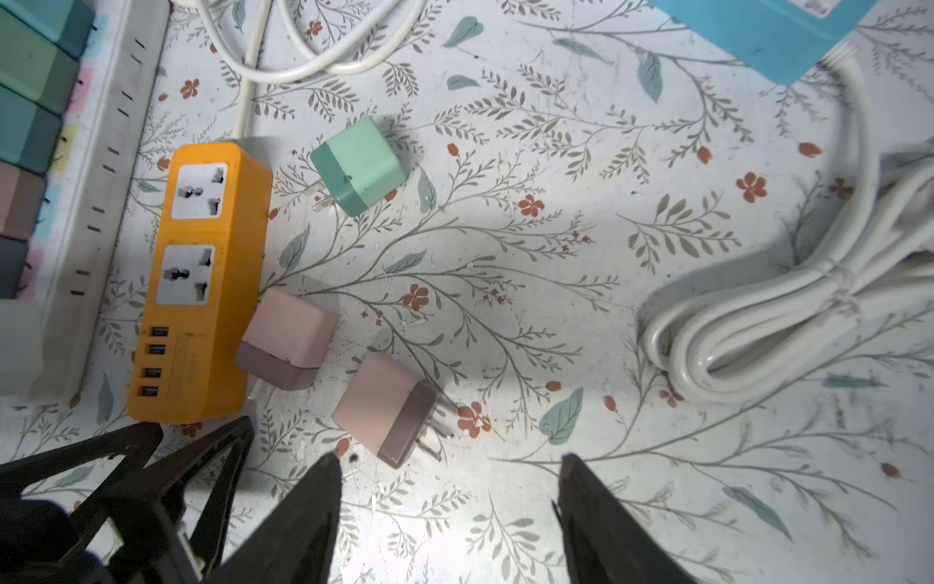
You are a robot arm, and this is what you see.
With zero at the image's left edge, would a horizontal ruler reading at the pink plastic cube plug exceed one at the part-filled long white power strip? yes
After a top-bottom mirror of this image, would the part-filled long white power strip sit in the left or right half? left
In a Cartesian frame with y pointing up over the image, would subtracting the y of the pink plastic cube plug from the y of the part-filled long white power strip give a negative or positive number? positive
